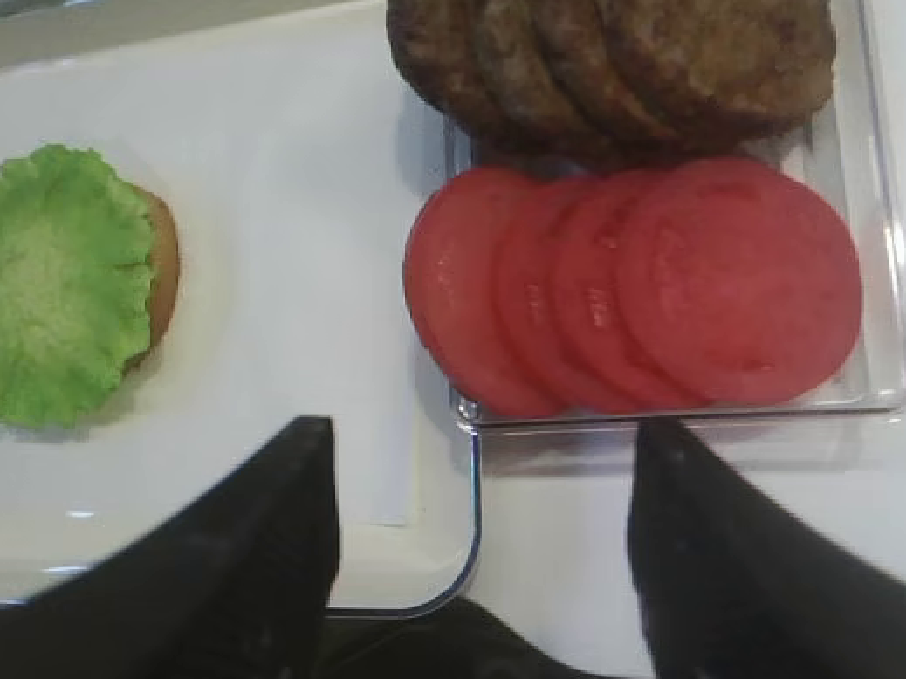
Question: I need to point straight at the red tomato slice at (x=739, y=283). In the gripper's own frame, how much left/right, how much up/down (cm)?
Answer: Right: 8.0 centimeters / down: 2.3 centimeters.

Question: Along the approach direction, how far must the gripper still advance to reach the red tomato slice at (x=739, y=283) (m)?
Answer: 0.144 meters.

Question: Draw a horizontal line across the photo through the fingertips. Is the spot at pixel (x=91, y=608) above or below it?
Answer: Below.

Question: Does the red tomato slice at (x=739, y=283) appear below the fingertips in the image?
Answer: No.

